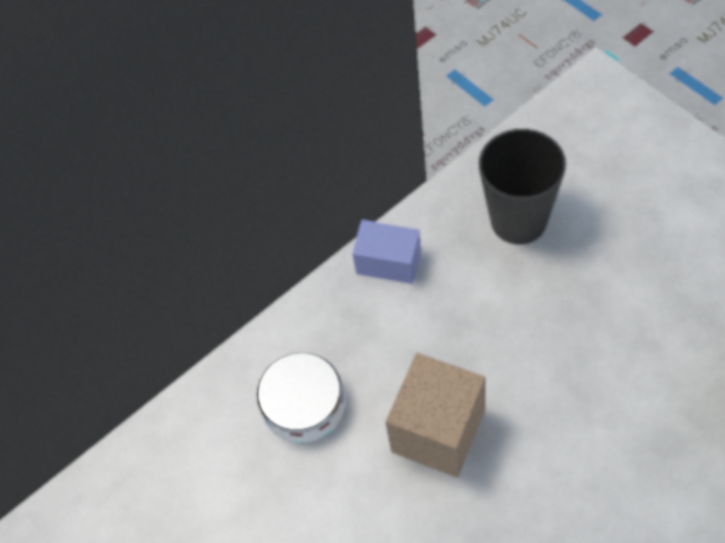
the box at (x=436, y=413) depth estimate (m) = 0.99
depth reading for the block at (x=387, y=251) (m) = 1.12
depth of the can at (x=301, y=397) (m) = 1.06
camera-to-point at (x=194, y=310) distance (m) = 1.73
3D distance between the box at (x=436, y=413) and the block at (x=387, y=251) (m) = 0.20
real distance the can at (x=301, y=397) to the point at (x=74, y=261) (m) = 0.52
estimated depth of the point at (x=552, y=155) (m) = 1.10
